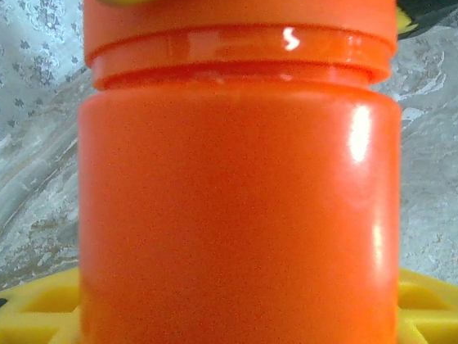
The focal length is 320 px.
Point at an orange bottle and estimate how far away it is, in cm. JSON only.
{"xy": [240, 143], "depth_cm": 4.2}
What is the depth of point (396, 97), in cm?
43.2
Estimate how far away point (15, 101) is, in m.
0.483
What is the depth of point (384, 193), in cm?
4.8
